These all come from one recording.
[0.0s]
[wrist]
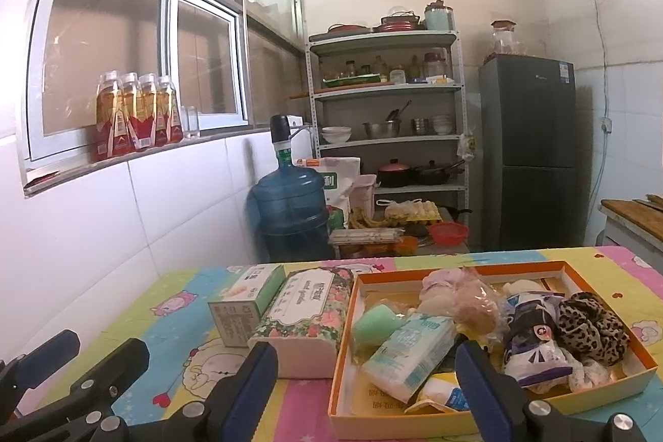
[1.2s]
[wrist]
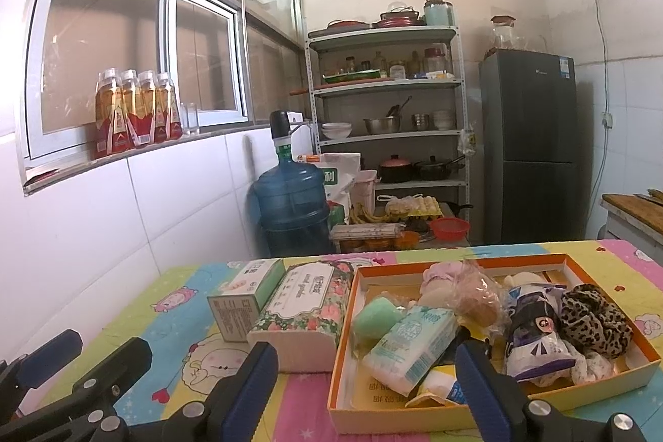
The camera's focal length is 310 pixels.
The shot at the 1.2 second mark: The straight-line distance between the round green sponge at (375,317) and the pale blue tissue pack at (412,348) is 2.7 inches.
